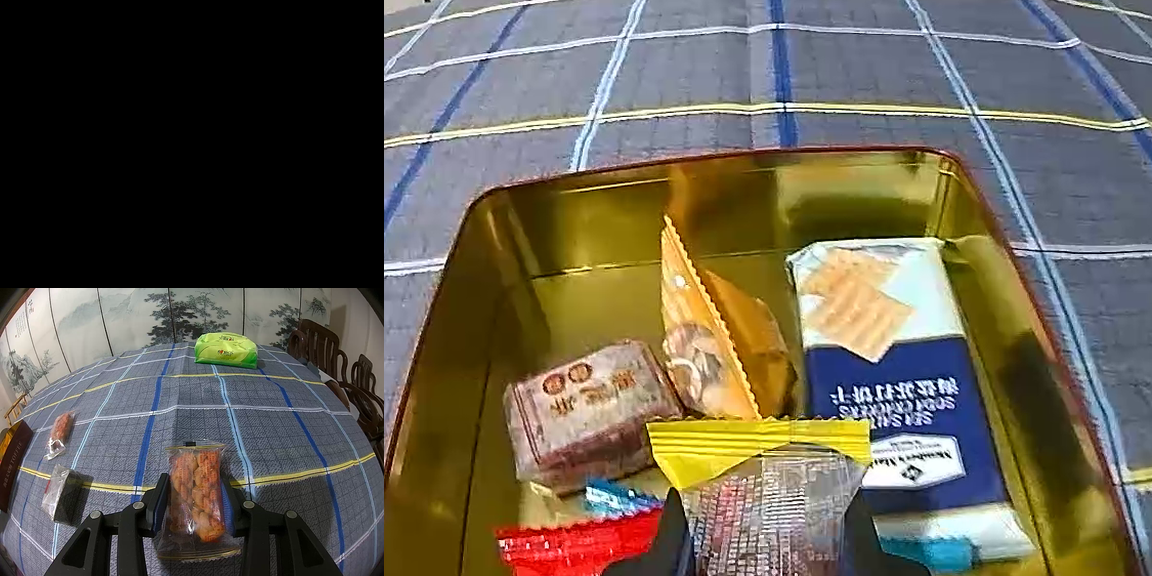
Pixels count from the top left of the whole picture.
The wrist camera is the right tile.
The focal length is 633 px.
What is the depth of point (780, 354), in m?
0.186
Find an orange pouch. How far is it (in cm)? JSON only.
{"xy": [716, 331], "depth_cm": 16.7}
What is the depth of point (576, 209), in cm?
21.6
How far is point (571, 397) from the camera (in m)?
0.178
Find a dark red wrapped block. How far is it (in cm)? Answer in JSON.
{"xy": [583, 423], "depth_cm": 17.4}
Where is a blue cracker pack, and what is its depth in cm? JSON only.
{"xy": [899, 409], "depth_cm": 18.2}
